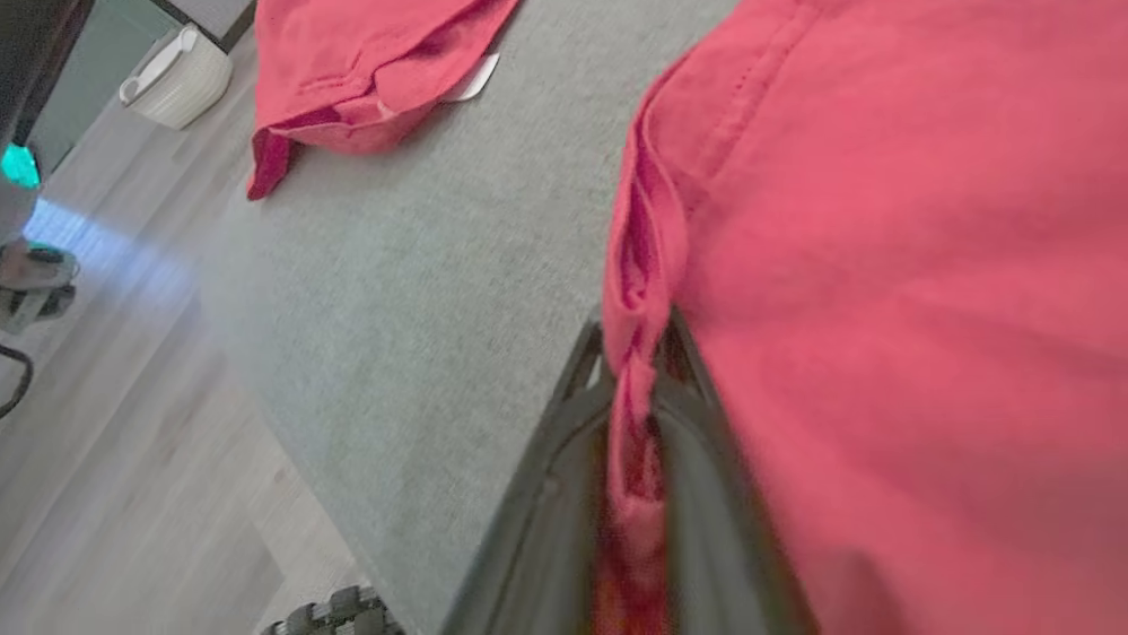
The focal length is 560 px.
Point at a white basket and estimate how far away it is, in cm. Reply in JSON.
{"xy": [176, 83], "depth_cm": 164.4}
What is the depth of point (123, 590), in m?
0.985
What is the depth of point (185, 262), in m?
1.372
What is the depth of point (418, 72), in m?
0.278
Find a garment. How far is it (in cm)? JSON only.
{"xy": [382, 11], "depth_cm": 30.2}
